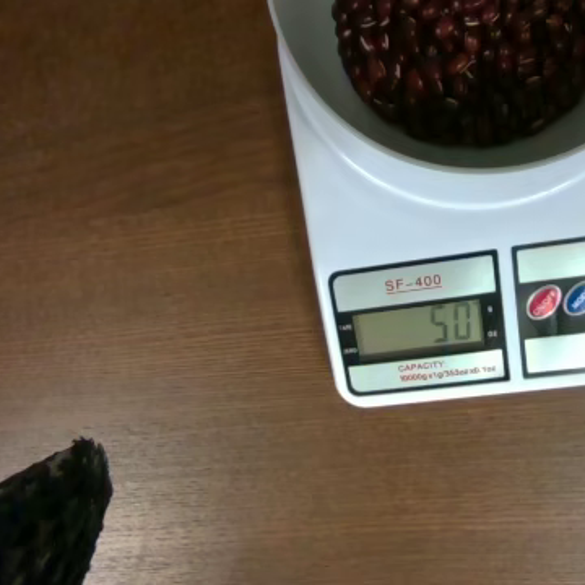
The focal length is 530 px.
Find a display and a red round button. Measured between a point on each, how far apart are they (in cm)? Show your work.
Display: pixel (434, 325), depth ≈ 21.8 cm
Red round button: pixel (543, 306), depth ≈ 21.0 cm
Gap across the image ≈ 4.3 cm
Depth gap = 21.8 − 21.0 = 0.8 cm
Distance = √(gap across the image² + depth gap²) = √(4.3² + 0.8²) = 4.4 cm
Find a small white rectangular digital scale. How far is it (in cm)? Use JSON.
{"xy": [506, 286], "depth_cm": 21.0}
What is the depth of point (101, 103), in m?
0.243
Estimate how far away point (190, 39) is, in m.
0.234
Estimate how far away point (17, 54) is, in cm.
24.5
